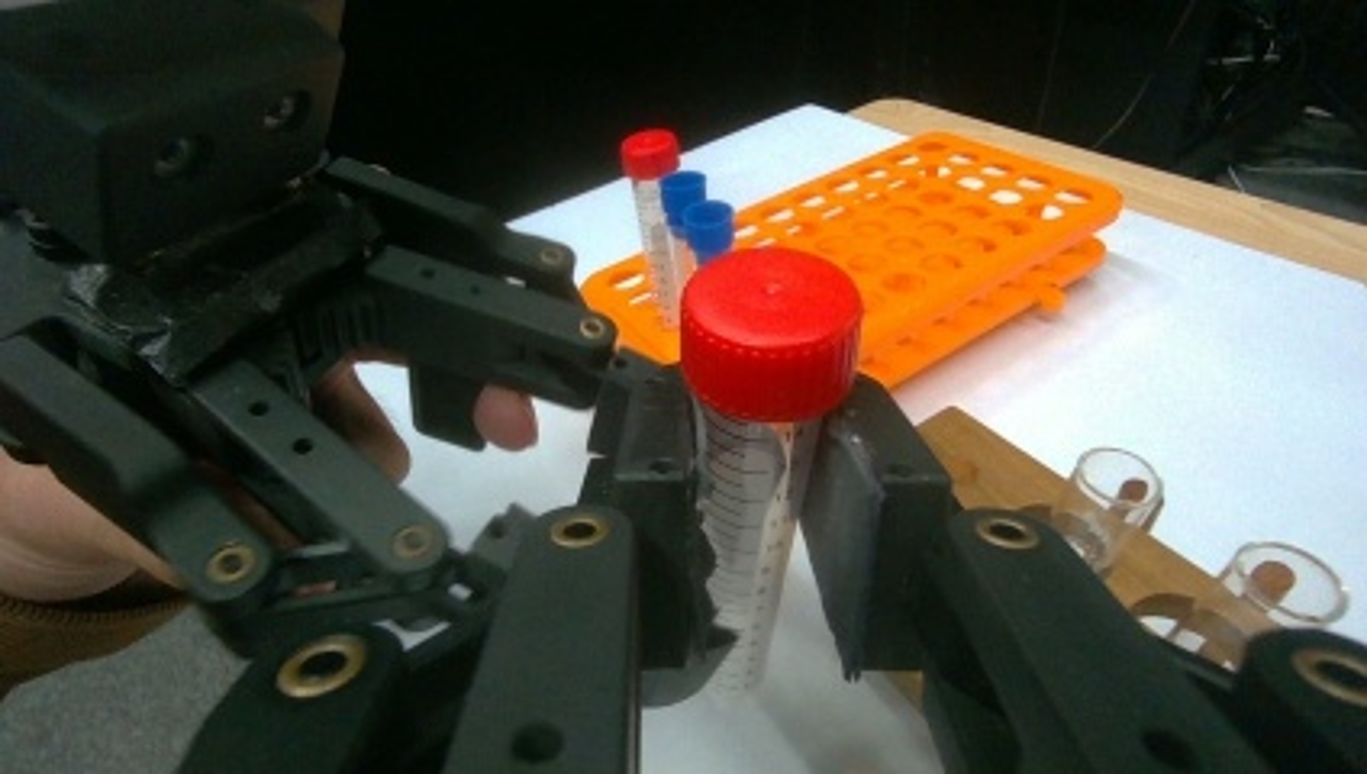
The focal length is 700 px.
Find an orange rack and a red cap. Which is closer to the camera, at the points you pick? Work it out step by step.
Orange rack: pixel (955, 224), depth: about 33.1 cm
Red cap: pixel (772, 314), depth: about 6.8 cm
Compare the depths: 6.8 < 33.1
Answer: red cap
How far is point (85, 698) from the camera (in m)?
1.093
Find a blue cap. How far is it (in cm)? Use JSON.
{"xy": [710, 217], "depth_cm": 22.7}
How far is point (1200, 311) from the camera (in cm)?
33.2
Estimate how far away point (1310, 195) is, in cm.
150.8
